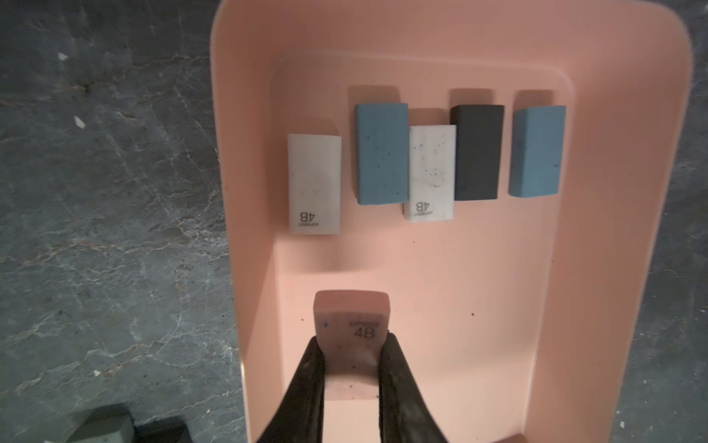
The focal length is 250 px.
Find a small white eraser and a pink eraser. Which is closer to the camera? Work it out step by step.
Small white eraser: at (313, 151), depth ≈ 11.1 cm
Pink eraser: at (352, 314), depth ≈ 7.7 cm
Comparison: 7.7 < 11.1
Closer to the camera: pink eraser
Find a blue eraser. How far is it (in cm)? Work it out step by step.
Location: (382, 119)
Edge pixels: (356, 154), (408, 153)
Apparent span = sqrt((408 - 356)^2 + (154 - 153)^2) = 52 px
Physical span ≈ 2.4 cm
Depth = focal length * physical span / apparent span = 250 * 2.4 / 52 = 11.5 cm
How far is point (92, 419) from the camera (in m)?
0.130
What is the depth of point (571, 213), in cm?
14.0
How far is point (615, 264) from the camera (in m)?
0.122
